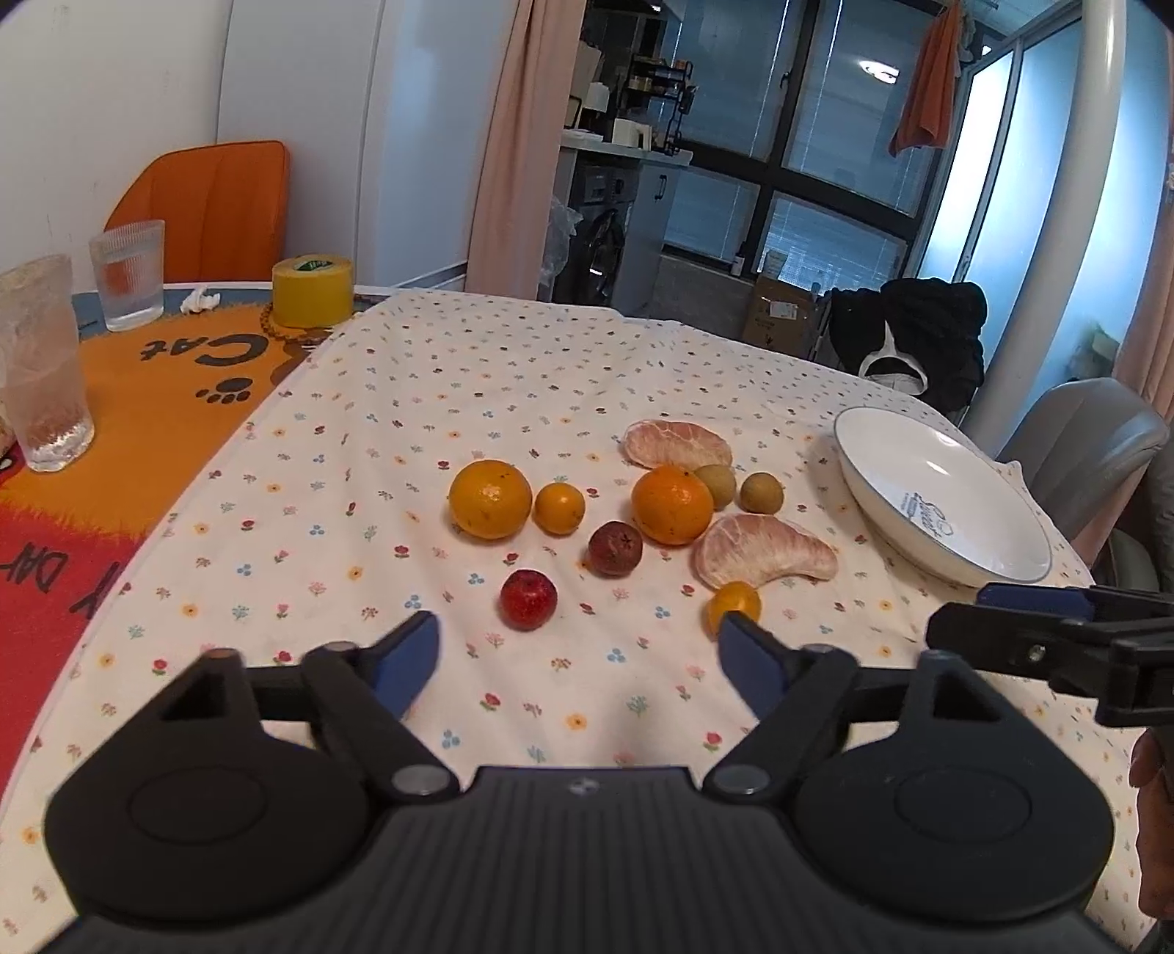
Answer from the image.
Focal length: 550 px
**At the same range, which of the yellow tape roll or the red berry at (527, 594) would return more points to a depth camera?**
The yellow tape roll

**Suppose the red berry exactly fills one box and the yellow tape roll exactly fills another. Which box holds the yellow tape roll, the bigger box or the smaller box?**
The bigger box

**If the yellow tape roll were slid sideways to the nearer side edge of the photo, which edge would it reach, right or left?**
Left

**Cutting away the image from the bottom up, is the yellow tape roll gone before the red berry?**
No

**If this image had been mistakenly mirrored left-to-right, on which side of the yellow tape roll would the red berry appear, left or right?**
Left

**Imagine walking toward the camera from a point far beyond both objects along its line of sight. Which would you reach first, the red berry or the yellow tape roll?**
The yellow tape roll

